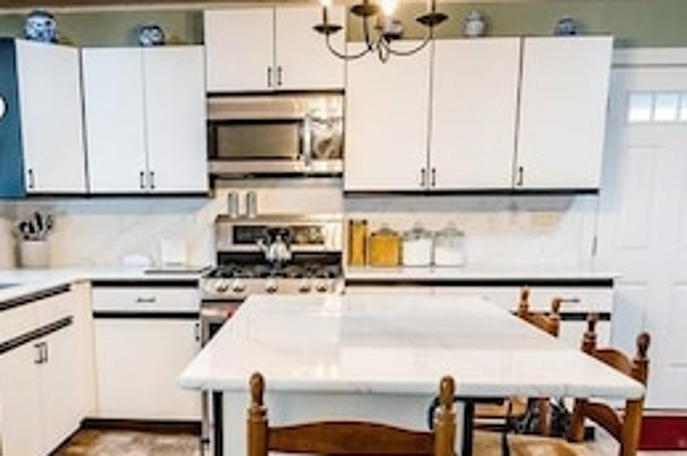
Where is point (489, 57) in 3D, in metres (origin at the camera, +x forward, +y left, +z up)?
(4.14, -0.79, 0.93)

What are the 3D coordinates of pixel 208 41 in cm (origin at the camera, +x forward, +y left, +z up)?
(399, 82, 105)

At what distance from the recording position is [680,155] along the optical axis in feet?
14.9

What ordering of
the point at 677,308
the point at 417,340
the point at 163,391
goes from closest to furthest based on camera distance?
the point at 417,340 < the point at 163,391 < the point at 677,308

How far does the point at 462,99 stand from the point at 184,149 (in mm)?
1670

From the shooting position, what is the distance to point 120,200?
4.23 m

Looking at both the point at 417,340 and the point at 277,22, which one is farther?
the point at 277,22

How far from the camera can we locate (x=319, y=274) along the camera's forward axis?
398cm

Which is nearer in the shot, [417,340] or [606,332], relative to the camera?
[417,340]

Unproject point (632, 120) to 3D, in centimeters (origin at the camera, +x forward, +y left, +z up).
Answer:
(454, -175, 61)

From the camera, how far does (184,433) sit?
3.80 m

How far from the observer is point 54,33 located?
13.0 feet

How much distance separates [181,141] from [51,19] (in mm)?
1052

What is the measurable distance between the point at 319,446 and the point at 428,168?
3.08m

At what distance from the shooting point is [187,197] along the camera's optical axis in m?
4.18

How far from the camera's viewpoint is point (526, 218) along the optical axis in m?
4.47

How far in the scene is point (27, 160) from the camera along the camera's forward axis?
3856mm

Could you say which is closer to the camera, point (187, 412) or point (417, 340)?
point (417, 340)

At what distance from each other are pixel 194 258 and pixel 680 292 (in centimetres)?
316

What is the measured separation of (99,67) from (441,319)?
275cm

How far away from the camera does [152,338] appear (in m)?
3.75

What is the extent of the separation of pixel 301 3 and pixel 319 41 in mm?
380

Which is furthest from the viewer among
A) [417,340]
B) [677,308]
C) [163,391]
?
[677,308]
